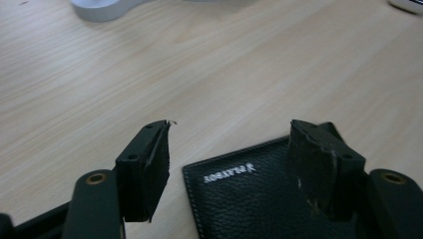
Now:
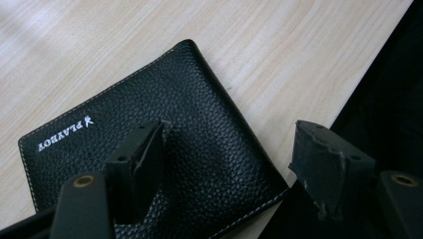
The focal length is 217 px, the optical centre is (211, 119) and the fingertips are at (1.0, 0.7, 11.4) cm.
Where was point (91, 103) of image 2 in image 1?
[250, 152]
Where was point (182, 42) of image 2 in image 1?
[325, 123]
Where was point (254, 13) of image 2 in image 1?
[368, 111]
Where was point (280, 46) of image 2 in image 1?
[391, 143]
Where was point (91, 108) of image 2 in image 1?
[251, 157]
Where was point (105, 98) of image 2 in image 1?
[264, 151]
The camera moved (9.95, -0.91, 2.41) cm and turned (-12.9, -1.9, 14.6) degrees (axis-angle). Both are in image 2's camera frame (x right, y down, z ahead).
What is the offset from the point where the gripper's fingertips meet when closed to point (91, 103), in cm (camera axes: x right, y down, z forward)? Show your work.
In image 1: (250, 152)
Lens distortion: small
Without the rotation = (250, 152) rotated by (12.9, 1.9, -14.6) degrees = (258, 92)
Parallax in x = 258 − 91 = 167 px
Pixels from centre = 258 − 211 = 47 px
Depth = (focal length × move right − pixels from centre × move ahead) / parallax = (217 × 9.95 − 47 × 2.41) / 167 = (2159.15 − 113.27) / 167 = 2045.88 / 167 = 12.3 cm
Right of the camera = (x − centre x) × depth / focal length = (91 − 211) × 12.3 / 217 = -6.8 cm
Down from the camera = (y − centre y) × depth / focal length = (103 − 119) × 12.3 / 217 = -0.9 cm
Offset = (right, down, depth) − fingertips = (-6.8, -0.9, 12.3) − (1.0, 0.7, 11.4) = (-7.8, -1.6, 0.9) cm
Would closing now pinch that exact spot? no
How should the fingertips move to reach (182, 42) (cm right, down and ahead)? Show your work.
In image 1: (325, 123)
Lens distortion: small
Without the rotation = (325, 123) rotated by (12.9, 1.9, -14.6) degrees = (330, 42)
Parallax in x = 330 − 182 = 148 px
Pixels from centre = 330 − 211 = 119 px
Depth = (focal length × move right − pixels from centre × move ahead) / parallax = (217 × 9.95 − 119 × 2.41) / 148 = (2159.15 − 286.79) / 148 = 1872.36 / 148 = 12.7 cm
Right of the camera = (x − centre x) × depth / focal length = (182 − 211) × 12.7 / 217 = -1.7 cm
Down from the camera = (y − centre y) × depth / focal length = (42 − 119) × 12.7 / 217 = -4.5 cm
Offset = (right, down, depth) − fingertips = (-1.7, -4.5, 12.7) − (1.0, 0.7, 11.4) = (-2.7, -5.2, 1.3) cm
Would closing now pinch that exact spot? no
